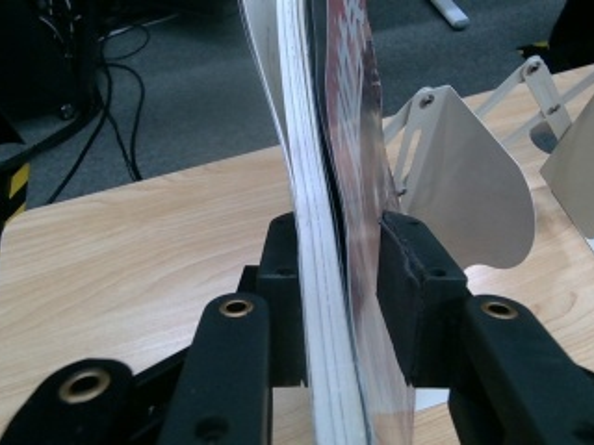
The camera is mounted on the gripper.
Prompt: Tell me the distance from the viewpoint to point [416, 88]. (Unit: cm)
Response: 137.8

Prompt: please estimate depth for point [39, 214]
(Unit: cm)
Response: 38.7

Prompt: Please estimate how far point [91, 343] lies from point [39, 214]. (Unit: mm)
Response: 151

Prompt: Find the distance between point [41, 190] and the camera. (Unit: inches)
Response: 48.0

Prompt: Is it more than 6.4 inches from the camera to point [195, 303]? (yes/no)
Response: yes

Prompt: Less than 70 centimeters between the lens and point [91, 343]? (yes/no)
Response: yes

